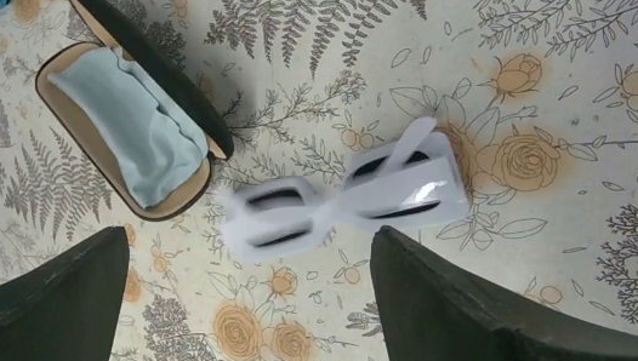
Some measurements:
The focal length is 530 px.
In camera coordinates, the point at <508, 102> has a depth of 252 mm.
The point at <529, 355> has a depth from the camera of 69 mm.
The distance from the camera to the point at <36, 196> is 437 mm.
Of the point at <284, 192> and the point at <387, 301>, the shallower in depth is the point at <387, 301>.
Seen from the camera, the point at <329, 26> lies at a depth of 288 mm.
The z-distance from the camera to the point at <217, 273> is 347 mm.
